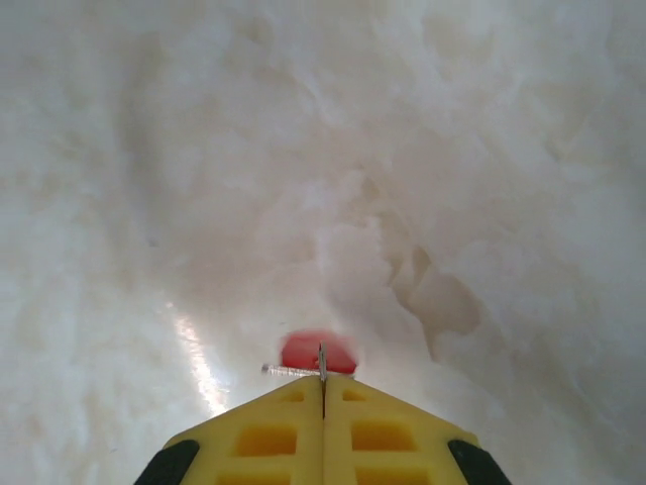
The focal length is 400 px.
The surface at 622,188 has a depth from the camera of 15.5 cm.
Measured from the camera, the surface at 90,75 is 19.8 cm away.
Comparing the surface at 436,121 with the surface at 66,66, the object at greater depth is the surface at 66,66.
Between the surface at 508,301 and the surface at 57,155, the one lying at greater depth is the surface at 57,155.
